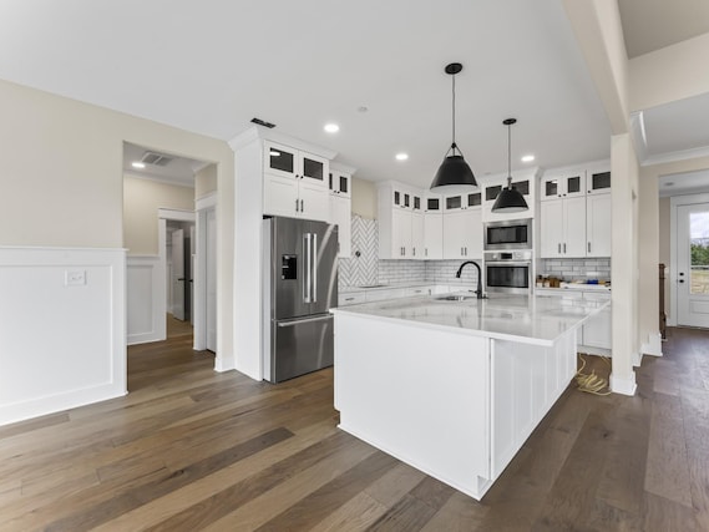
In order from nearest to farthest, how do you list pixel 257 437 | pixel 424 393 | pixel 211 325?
pixel 424 393 → pixel 257 437 → pixel 211 325

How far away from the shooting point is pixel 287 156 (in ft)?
12.5

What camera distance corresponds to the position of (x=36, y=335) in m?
2.88

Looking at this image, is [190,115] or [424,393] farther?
[190,115]

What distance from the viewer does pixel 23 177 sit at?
2833 millimetres

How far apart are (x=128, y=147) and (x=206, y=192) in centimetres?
92

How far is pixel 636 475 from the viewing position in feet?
6.15

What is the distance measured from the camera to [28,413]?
2807 mm

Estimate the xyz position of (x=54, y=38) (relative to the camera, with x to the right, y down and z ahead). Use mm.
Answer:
(-1871, -1427, 2257)

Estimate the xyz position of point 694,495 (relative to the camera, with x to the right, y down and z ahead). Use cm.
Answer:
(177, 119, 170)

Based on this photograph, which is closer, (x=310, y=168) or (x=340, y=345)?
(x=340, y=345)

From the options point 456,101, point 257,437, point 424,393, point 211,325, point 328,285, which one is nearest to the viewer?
point 424,393

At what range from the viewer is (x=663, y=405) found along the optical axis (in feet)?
9.14

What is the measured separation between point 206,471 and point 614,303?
359 centimetres

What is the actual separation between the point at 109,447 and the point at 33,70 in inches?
107

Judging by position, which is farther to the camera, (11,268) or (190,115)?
(190,115)

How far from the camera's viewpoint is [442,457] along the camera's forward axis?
1901mm

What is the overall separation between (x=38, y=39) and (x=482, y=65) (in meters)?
2.88

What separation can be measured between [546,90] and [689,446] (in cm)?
269

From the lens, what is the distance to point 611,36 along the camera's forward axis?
189 centimetres

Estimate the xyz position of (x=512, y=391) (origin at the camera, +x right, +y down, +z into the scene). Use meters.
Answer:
(0.90, 0.71, 1.91)

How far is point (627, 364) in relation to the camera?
3.05 metres

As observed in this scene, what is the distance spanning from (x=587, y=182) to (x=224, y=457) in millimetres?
5151
